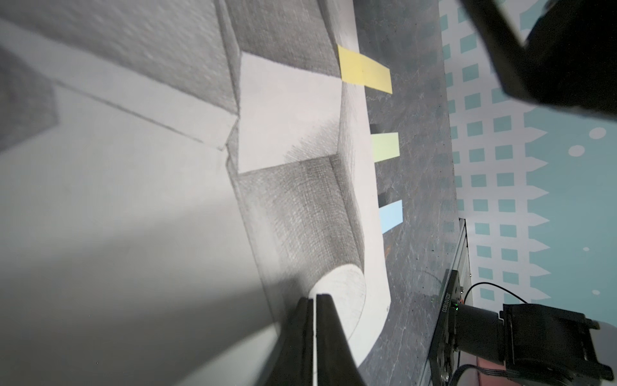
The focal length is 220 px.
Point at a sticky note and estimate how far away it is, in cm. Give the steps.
Location: (386, 150)
Endpoints: (384, 133), (387, 158)
Apparent span = sqrt((387 - 384)^2 + (158 - 133)^2) = 25 px
True span ≈ 2.2 cm
Distance from the camera = focal length * true span / apparent span = 220 * 2.2 / 25 = 19.4 cm
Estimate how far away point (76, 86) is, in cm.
4.5
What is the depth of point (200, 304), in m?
0.063
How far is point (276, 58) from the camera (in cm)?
8.5
